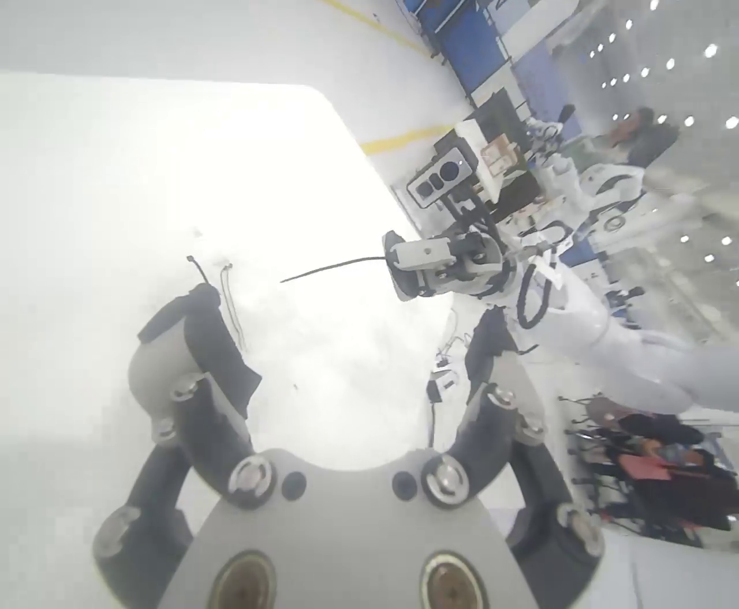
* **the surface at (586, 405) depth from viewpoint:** 3.1 m
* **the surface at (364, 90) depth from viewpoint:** 2.3 m
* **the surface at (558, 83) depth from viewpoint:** 4.4 m
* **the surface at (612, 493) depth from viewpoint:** 2.8 m
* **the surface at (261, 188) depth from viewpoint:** 0.4 m
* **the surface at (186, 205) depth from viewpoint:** 0.3 m
